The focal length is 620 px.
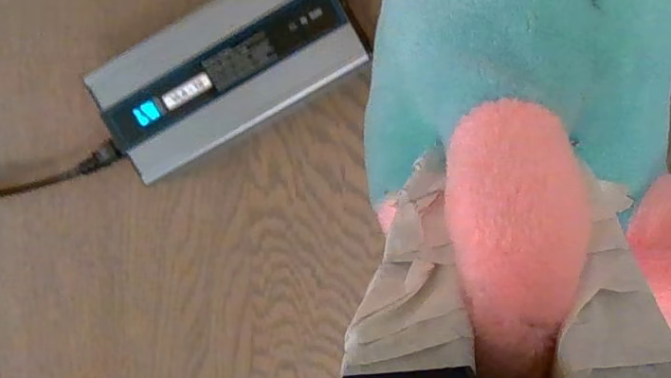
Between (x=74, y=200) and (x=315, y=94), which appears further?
(x=74, y=200)

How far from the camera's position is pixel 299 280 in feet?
1.949

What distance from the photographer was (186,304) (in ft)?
2.039

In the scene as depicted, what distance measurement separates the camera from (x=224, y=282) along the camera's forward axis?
24.01 inches

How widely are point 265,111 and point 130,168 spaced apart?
0.164 m

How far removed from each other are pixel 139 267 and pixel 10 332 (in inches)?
6.13

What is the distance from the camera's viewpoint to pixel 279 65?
517 mm

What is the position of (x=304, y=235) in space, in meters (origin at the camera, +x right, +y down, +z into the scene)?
(-0.026, 0.043, 0.586)

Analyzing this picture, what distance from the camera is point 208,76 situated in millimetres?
530

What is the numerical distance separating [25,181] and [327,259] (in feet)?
0.980

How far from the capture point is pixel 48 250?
0.643 m

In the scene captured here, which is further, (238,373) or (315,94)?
(238,373)

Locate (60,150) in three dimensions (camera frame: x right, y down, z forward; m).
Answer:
(-0.254, -0.036, 0.625)

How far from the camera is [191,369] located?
0.631 m

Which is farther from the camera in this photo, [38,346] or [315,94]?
[38,346]

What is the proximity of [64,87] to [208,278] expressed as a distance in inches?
8.66

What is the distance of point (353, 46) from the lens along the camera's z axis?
50.3 centimetres
